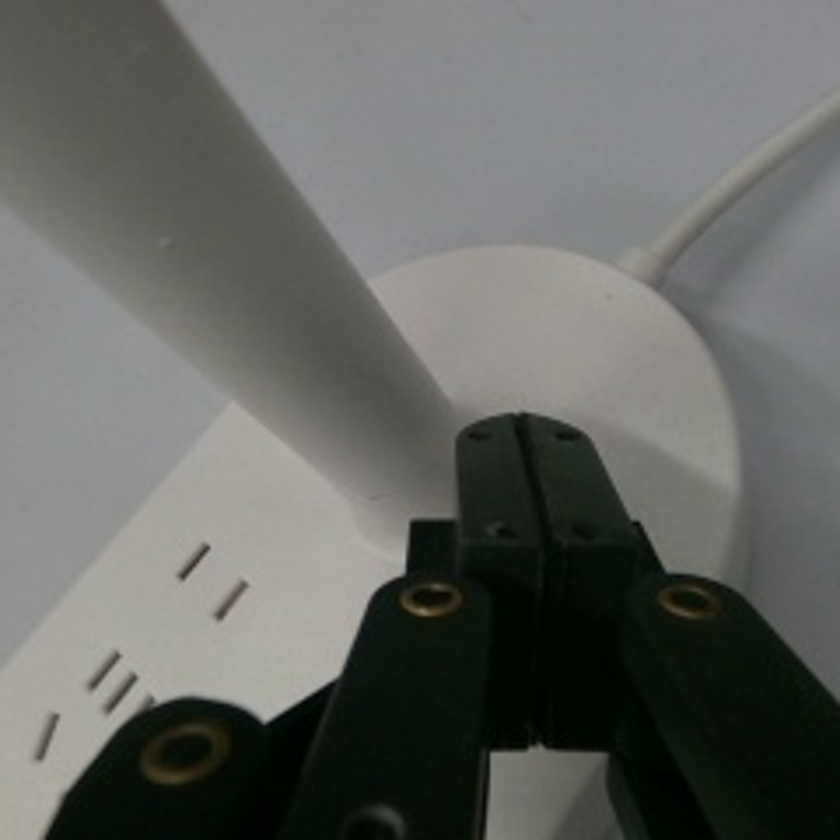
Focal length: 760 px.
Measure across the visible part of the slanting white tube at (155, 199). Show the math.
True size ≈ 2.0 cm
Edges: (93, 271), (233, 110)
Apparent size = sqrt((233 - 93)^2 + (271 - 110)^2) = 213 px
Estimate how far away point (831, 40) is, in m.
0.18
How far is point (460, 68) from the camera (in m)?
0.23
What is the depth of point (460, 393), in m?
0.13
